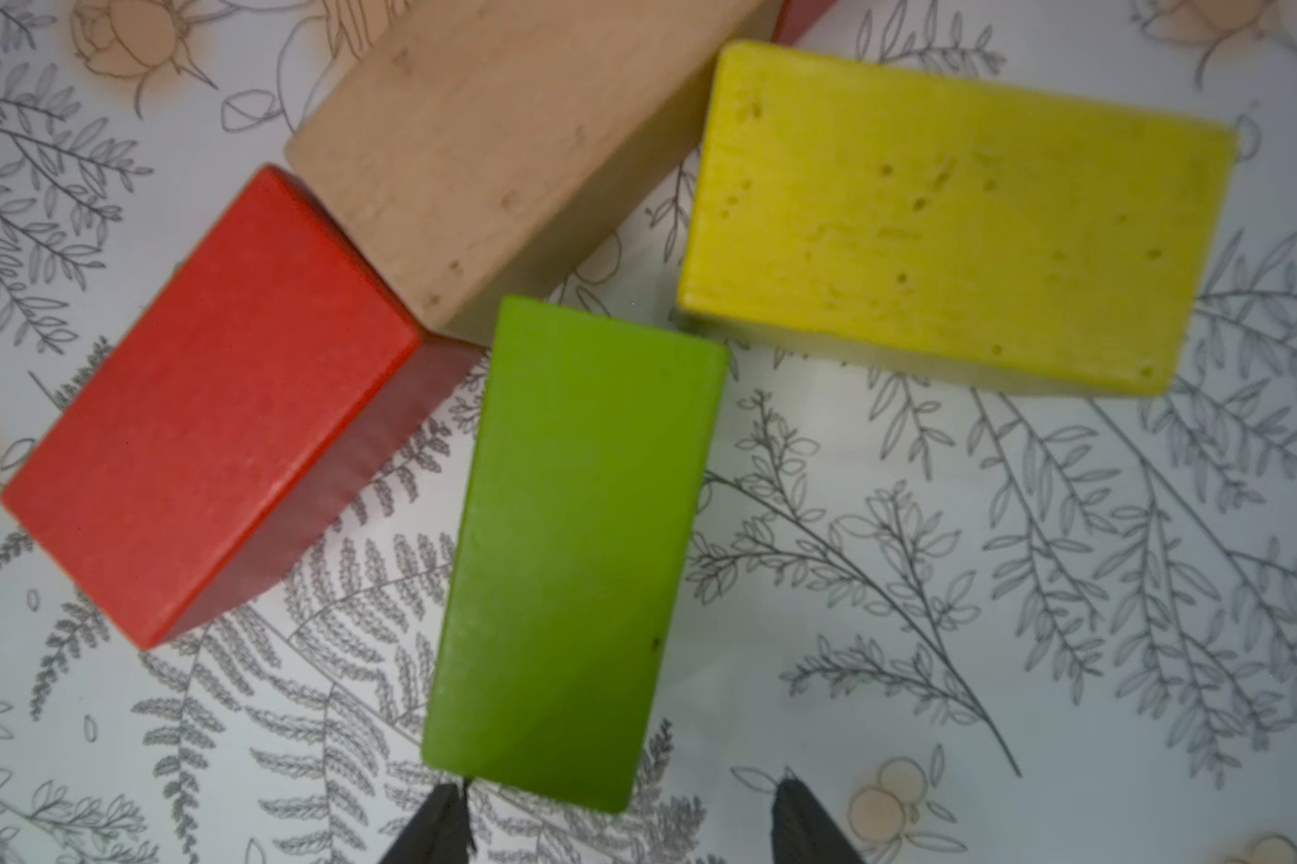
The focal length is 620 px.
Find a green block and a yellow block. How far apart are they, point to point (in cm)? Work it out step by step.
Green block: pixel (570, 557), depth: about 7.9 cm
Yellow block: pixel (950, 216), depth: about 7.3 cm
Offset across the image: about 6.0 cm
Depth offset = 7.9 - 7.3 = 0.6 cm
Distance = sqrt(offset across the image^2 + depth offset^2) = sqrt(6.0^2 + 0.6^2) = 6.0 cm
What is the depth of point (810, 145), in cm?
7.3
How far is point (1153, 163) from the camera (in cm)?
7.1
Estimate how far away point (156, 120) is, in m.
0.108
